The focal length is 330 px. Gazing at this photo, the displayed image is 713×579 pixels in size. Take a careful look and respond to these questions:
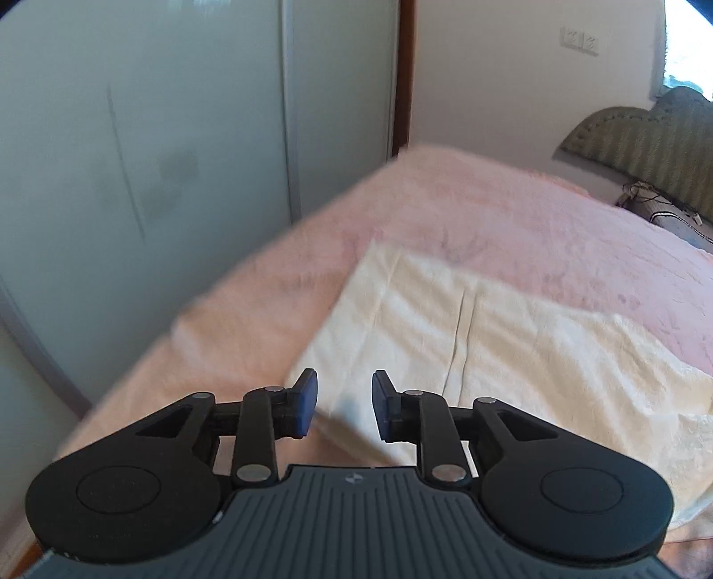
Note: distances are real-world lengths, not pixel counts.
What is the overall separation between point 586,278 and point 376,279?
30.5 centimetres

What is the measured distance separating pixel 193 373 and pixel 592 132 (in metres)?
1.576

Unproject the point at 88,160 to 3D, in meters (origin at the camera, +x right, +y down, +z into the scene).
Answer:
(-0.422, -0.221, 0.368)

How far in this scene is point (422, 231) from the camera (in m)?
0.407

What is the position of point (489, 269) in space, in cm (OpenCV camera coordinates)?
(16.0, -3.5, 36.4)

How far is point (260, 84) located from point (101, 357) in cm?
68.8

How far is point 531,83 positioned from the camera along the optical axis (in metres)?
1.056

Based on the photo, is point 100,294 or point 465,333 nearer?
point 465,333

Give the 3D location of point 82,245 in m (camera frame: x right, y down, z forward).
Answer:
(-0.447, -0.088, 0.408)

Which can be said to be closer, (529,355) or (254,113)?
(529,355)

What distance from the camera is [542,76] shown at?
100.7 cm

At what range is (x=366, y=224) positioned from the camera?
16.35 inches

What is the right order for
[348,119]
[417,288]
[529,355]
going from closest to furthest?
[529,355] → [417,288] → [348,119]

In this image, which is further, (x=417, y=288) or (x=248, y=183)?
(x=248, y=183)

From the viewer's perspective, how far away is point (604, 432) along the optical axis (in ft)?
0.683

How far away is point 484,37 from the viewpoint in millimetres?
1030

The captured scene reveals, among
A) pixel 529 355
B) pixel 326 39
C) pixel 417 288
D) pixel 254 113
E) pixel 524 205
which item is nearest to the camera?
pixel 529 355

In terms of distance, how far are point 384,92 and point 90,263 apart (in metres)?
1.321

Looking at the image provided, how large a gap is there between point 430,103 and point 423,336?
1466 mm

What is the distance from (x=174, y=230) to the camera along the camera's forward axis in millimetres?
587

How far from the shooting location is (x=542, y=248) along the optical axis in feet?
1.359

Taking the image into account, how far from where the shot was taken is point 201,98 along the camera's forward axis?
1.705 feet

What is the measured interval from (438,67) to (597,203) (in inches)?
42.71
